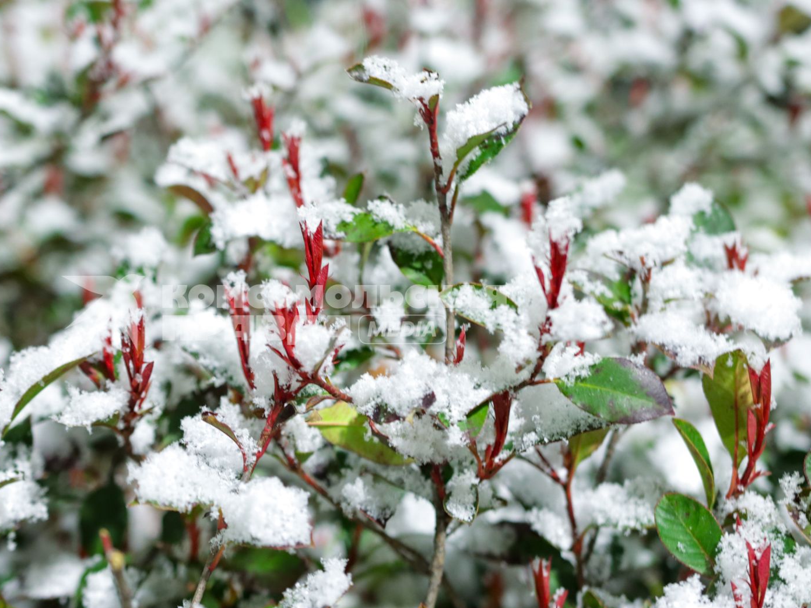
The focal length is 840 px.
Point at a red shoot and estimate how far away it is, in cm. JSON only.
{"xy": [757, 424], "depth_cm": 31.9}
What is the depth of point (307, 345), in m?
0.292
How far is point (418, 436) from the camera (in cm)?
31.7
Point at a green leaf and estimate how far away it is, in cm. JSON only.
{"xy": [730, 401], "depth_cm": 32.2}
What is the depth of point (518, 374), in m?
0.306
